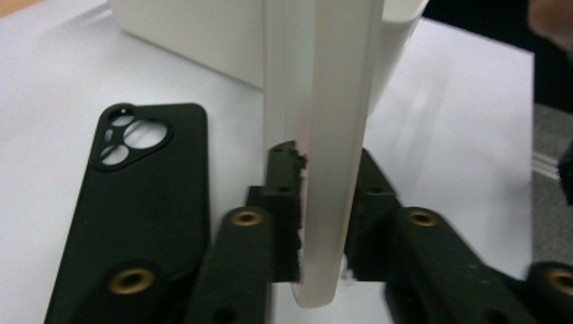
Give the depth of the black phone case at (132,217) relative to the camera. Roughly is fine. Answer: 18 cm
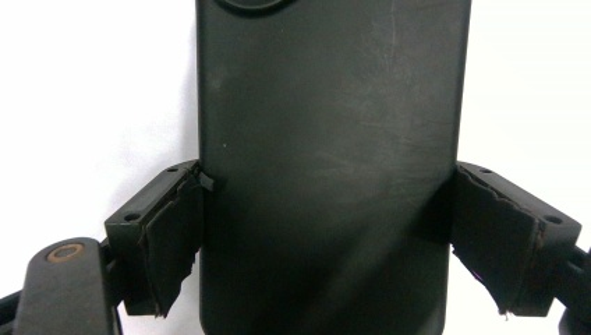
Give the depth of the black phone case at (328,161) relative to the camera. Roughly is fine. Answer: 9 cm
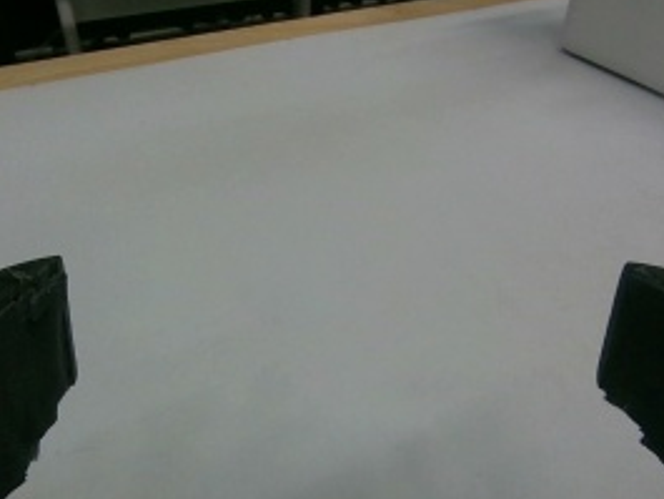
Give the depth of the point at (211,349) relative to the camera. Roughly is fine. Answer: 20 cm
